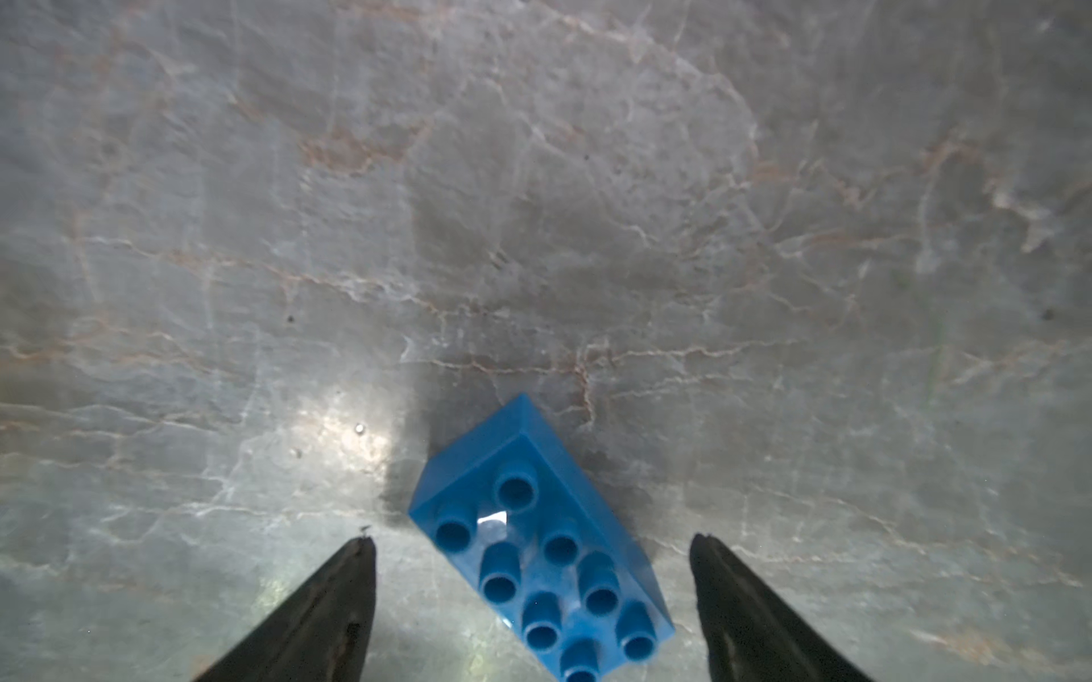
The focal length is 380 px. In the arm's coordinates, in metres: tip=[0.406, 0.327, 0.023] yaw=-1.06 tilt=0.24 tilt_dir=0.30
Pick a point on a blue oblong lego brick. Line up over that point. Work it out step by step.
Blue oblong lego brick: pixel (541, 554)
Where the gripper would land: (537, 558)
Gap right in the picture ≈ 0.001 m
Gap up in the picture ≈ 0.010 m
Picture right, in the arm's axes = (cos(yaw), sin(yaw)) = (cos(-1.06), sin(-1.06)) = (0.489, -0.872)
Picture up, in the arm's axes = (-sin(yaw), cos(yaw)) = (0.872, 0.489)
Move = gap right × picture right + gap up × picture up = 0.001 × (0.489, -0.872) + 0.010 × (0.872, 0.489) = (0.009, 0.004) m
Goal = tip + move = (0.406, 0.327) + (0.009, 0.004) = (0.415, 0.331) m
Length of the move = √(0.009² + 0.004²) = 0.010 m
Lined up before moving (within 0.02 m)? 0.010 < 0.02, so yes
